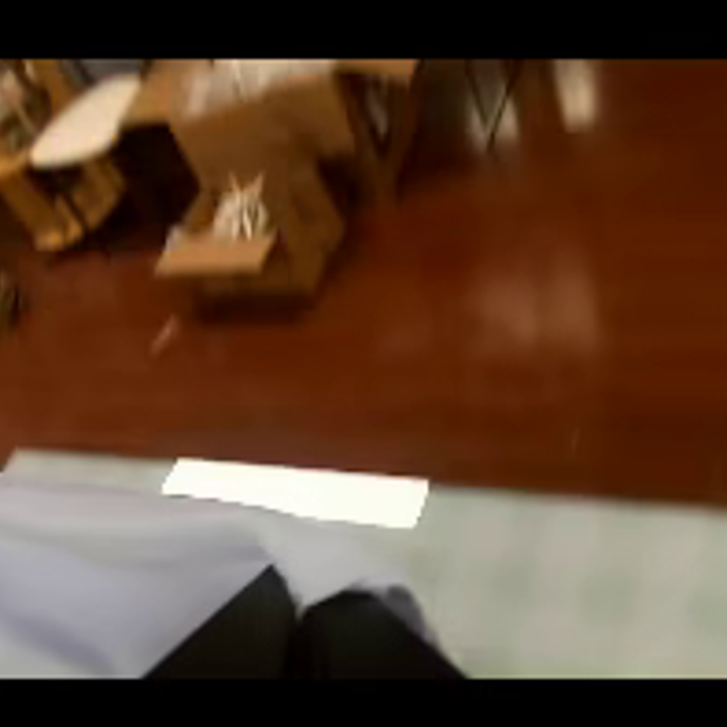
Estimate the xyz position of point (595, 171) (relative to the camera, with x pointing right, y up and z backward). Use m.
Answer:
(0.576, 0.476, -2.206)

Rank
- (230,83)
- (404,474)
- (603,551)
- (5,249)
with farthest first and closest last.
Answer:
(5,249)
(230,83)
(404,474)
(603,551)

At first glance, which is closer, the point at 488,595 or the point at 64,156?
the point at 488,595

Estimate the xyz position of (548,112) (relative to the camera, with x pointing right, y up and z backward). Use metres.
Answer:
(0.513, 0.702, -2.482)

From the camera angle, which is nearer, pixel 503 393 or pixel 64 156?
pixel 503 393

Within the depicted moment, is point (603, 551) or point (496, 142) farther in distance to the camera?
point (496, 142)

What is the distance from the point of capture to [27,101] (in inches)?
111.89

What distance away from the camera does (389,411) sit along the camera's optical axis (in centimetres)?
191.7

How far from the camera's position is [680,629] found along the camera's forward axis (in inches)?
24.26

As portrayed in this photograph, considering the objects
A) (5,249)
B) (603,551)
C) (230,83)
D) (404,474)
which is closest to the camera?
(603,551)

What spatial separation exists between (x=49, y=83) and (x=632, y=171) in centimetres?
188.8

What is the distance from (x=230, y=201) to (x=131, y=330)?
510mm

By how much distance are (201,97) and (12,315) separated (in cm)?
114.6

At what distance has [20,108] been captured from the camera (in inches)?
112.04

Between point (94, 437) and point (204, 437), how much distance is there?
0.399 meters

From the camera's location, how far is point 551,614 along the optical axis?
2.151ft

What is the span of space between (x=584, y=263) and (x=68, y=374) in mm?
1557

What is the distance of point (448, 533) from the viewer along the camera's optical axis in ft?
2.435

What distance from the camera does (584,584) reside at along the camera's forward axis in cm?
66.4

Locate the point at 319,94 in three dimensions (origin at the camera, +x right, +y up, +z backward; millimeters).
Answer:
(-115, 687, -2210)

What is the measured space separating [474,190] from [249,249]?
2.073ft

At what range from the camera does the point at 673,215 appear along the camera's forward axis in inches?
77.62

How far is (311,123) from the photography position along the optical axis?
2.285m
